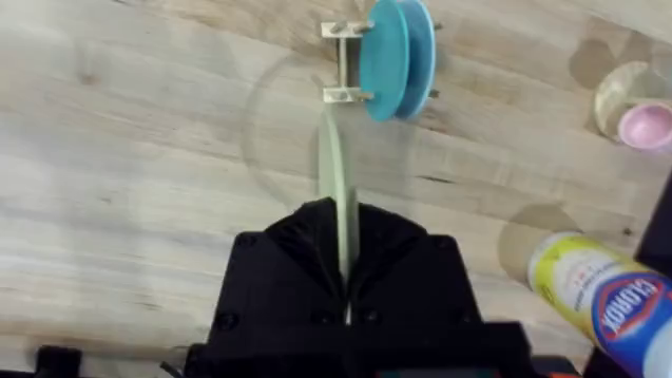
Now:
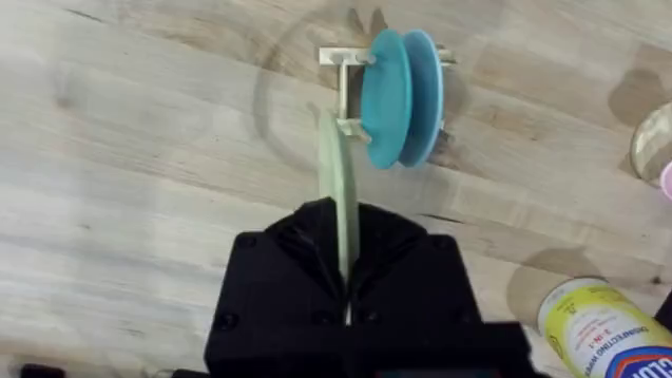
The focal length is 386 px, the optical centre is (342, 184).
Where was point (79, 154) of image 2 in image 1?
[102, 129]
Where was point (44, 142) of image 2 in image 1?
[69, 117]
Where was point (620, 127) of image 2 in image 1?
[581, 90]
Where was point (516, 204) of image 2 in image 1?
[499, 163]
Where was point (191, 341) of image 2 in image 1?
[207, 313]
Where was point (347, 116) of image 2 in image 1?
[347, 84]
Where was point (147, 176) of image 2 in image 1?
[165, 148]
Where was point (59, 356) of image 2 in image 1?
[75, 335]
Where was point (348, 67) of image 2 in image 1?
[347, 39]
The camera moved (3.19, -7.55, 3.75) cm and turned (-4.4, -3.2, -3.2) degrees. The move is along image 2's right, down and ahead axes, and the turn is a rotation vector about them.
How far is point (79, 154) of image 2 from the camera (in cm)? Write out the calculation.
In image 1: (102, 129)
Lens distortion: small
With the camera's turn undone = (102, 129) rotated by (4.4, 3.2, 3.2) degrees = (132, 88)
Shift in y = 88 - 154 = -66 px
Pixels from centre = 88 - 184 = -96 px
Depth = (focal length * move down - pixels from centre * move ahead) / shift = (386 * (-7.55) - (-96) * 3.75) / (-66) = (-2914.3 - (-360)) / (-66) = -2554.3 / (-66) = 38.7 cm
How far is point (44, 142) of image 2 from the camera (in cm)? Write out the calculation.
In image 1: (69, 117)
Lens distortion: small
With the camera's turn undone = (69, 117) rotated by (4.4, 3.2, 3.2) degrees = (101, 75)
Shift in y = 75 - 142 = -67 px
Pixels from centre = 75 - 184 = -109 px
Depth = (focal length * move down - pixels from centre * move ahead) / shift = (386 * (-7.55) - (-109) * 3.75) / (-67) = (-2914.3 - (-408.75)) / (-67) = -2505.55 / (-67) = 37.4 cm
